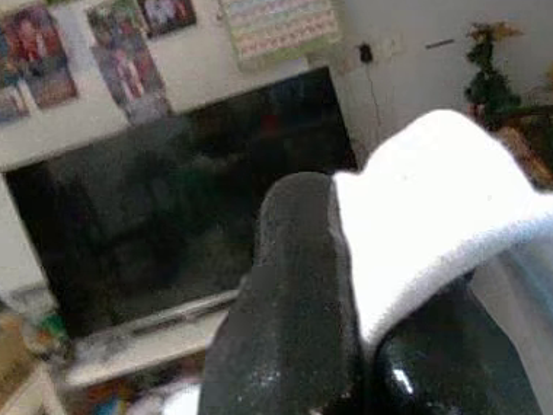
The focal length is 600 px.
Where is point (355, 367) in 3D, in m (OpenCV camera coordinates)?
(0.008, 0.015, 0.058)

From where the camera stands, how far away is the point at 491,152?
0.081m

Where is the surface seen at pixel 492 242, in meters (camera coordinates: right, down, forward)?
(0.023, 0.004, 0.063)

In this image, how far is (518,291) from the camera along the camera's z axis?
3.13 inches

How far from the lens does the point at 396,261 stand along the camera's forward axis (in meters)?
0.065

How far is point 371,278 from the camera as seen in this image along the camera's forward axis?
6.5cm

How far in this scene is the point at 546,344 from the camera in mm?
83

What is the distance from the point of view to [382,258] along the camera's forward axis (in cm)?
6.7

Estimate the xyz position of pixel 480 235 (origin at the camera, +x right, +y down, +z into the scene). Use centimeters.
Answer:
(2.2, 0.3, 6.3)

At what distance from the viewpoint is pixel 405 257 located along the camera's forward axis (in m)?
0.064

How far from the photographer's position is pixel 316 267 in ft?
0.219

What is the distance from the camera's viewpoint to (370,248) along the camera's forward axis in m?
0.069
